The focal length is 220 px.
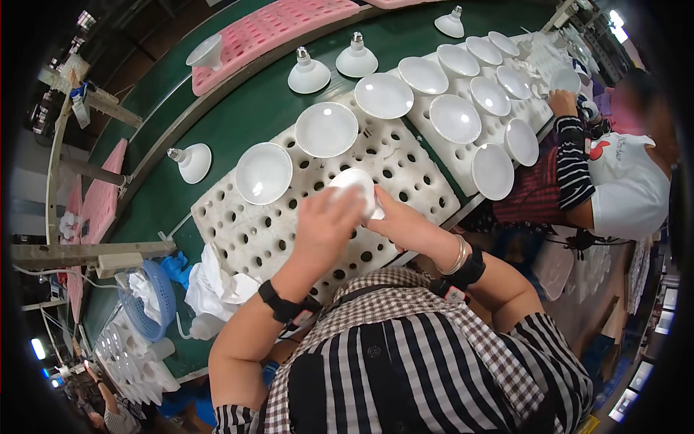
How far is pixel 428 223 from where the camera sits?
299 millimetres

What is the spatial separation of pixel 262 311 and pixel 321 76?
54.0 cm

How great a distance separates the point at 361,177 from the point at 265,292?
9.55 inches

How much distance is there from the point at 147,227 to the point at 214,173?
321 mm

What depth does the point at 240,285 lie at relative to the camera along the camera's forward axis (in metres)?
0.440

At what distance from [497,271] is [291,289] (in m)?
0.306

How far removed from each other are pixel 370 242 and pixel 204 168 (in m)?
0.465

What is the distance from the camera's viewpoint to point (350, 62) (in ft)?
1.560

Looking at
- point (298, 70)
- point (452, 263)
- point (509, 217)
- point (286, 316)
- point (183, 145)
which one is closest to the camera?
point (452, 263)

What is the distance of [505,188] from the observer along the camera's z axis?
371 mm

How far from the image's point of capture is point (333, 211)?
12.46 inches

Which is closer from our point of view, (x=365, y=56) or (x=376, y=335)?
(x=376, y=335)

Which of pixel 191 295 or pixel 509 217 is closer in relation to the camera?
pixel 191 295

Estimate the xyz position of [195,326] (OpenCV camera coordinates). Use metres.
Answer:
(-0.349, 0.254, 0.377)

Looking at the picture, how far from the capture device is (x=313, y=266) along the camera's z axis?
1.003 feet

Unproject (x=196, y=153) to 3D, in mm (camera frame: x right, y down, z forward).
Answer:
(-393, -164, 467)

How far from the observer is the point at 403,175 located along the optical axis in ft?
1.523

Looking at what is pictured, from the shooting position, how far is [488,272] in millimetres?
270

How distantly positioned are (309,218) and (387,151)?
25.2cm

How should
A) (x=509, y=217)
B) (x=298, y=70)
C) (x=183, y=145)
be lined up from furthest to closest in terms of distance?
(x=509, y=217)
(x=183, y=145)
(x=298, y=70)

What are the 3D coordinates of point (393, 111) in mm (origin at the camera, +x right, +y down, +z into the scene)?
(88, -200, 386)

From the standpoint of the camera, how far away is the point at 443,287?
284 millimetres
